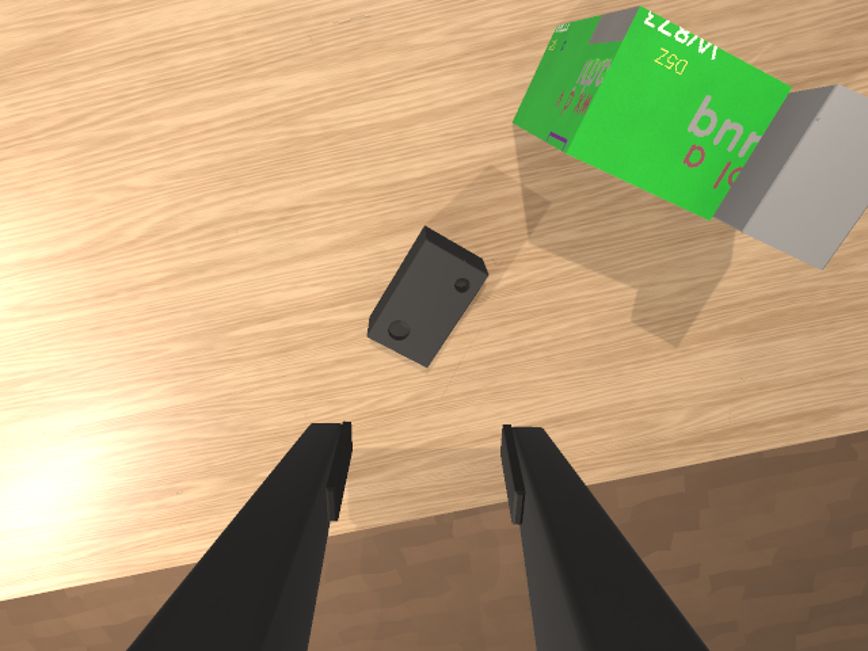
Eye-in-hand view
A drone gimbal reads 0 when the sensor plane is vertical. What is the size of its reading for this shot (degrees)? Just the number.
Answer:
66
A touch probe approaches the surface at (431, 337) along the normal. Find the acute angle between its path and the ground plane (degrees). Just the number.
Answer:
90
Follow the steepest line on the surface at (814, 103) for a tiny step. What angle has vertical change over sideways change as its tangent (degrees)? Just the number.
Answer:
76
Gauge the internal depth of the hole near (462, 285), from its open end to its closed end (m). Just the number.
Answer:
0.01
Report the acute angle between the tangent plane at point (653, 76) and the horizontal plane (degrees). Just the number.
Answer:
0
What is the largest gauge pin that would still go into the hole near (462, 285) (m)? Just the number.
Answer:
0.01
